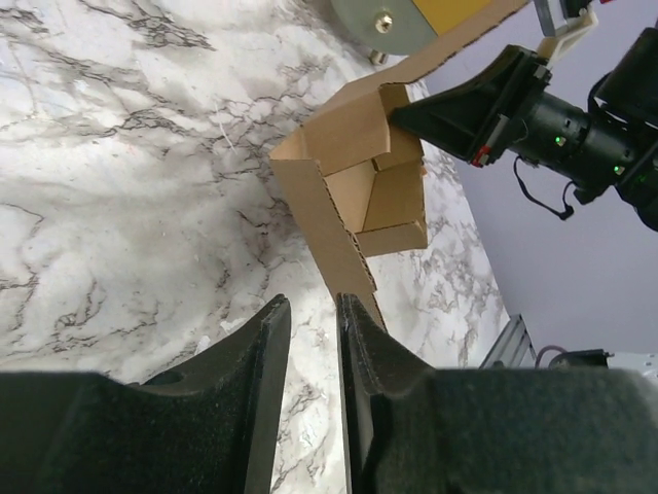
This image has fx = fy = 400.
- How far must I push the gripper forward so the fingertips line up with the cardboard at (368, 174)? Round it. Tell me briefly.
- Estimated 8 inches.
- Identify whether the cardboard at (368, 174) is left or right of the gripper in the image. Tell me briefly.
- My answer: right.
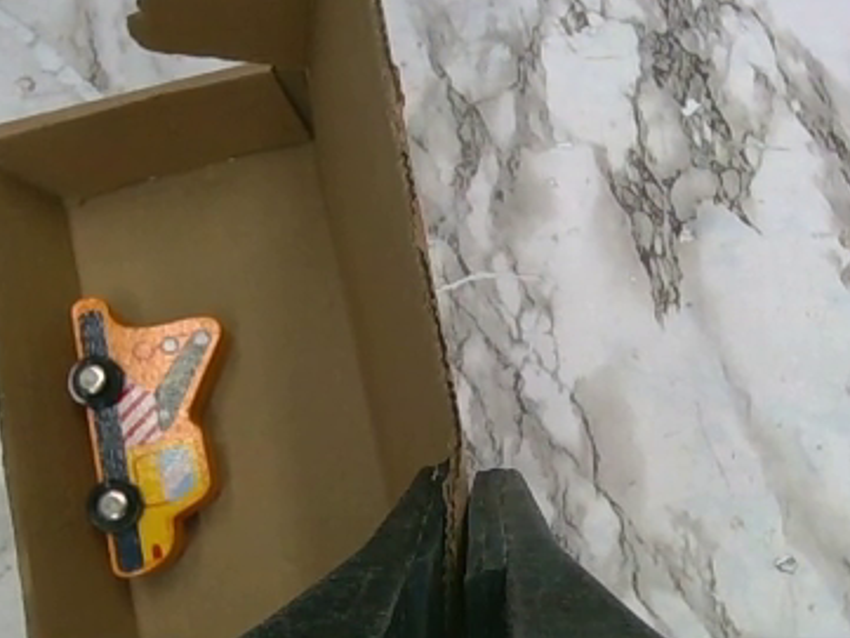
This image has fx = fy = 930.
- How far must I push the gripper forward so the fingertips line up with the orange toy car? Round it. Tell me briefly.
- Estimated 4 inches.
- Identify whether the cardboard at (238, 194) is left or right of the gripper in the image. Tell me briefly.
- My answer: left.
